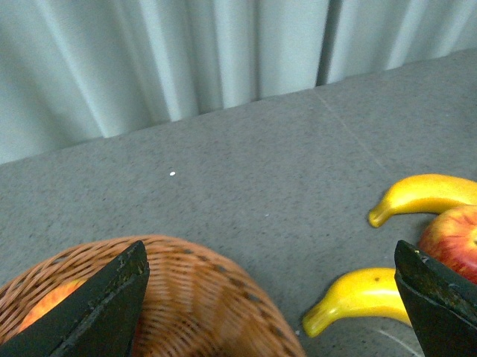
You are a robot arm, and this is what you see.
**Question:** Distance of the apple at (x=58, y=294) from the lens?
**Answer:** 19.3 cm

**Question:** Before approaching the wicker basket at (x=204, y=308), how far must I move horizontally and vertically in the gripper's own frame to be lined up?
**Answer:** Left 3.5 cm; down 13.0 cm

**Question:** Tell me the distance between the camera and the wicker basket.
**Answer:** 23.0 cm

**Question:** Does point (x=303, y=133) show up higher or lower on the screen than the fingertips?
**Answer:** Higher

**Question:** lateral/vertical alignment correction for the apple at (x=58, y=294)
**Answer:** Left 12.7 cm; down 9.1 cm

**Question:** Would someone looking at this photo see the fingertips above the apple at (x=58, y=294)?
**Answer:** Yes

